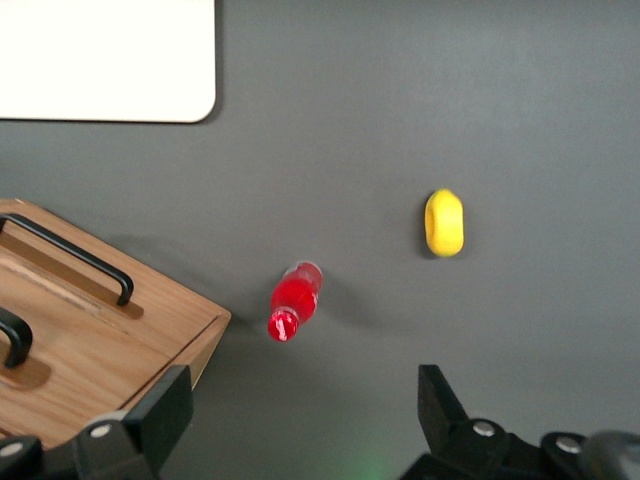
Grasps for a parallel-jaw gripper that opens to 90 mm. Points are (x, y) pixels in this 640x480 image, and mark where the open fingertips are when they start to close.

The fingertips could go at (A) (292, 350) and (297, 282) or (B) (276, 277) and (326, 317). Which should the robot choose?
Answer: A

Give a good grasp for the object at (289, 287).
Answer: [[262, 290], [318, 331]]

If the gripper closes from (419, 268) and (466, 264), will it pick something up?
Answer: No

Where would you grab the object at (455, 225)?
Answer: [[414, 222], [470, 224]]

